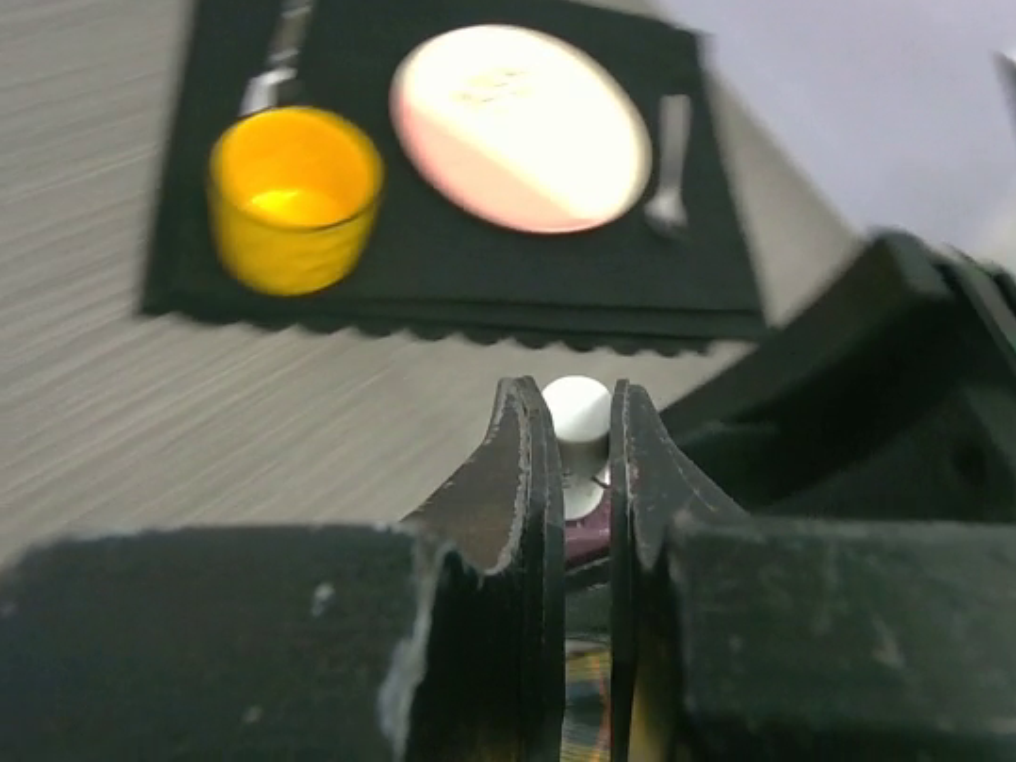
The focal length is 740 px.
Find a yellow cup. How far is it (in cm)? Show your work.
Pixel: (294, 172)
Endpoints: (295, 108), (295, 295)
Apparent size = 295 - 108 = 187 px
Physical size ≈ 11.4 cm
Distance = focal length * physical size / apparent size = 740 * 11.4 / 187 = 45.1 cm
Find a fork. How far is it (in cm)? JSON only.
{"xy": [664, 210], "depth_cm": 63.5}
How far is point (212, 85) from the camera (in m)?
0.517
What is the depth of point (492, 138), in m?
0.592
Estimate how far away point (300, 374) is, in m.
0.459
